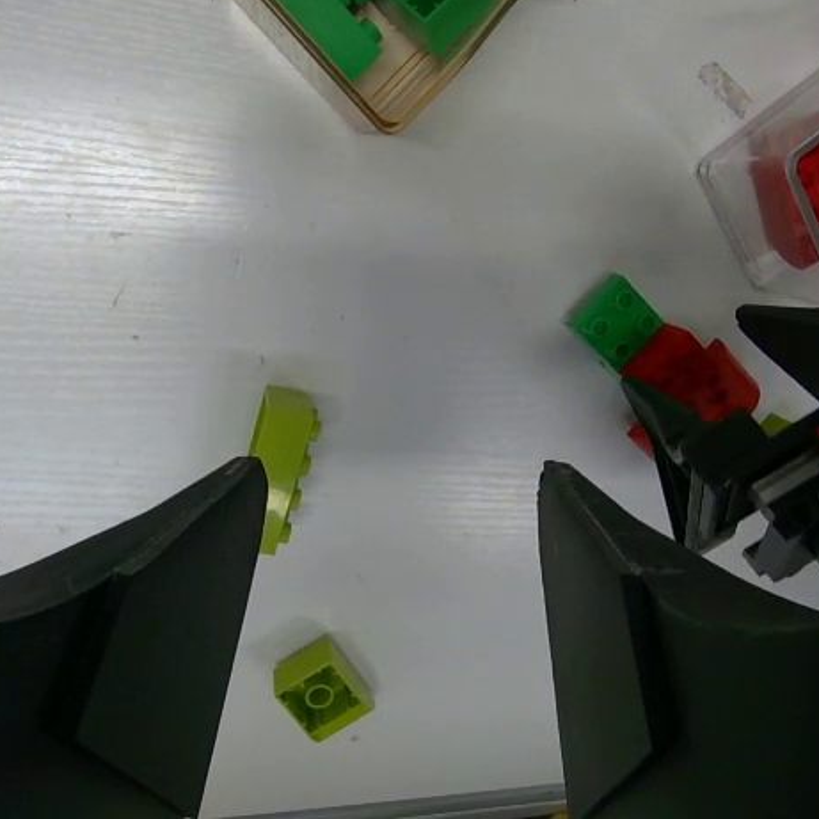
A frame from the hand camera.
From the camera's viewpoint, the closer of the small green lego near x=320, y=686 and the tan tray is the tan tray.
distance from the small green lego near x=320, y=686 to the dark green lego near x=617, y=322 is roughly 22cm
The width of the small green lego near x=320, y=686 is 4cm.
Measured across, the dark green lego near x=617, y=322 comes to 3cm.
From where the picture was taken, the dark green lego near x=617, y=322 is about 31cm away.
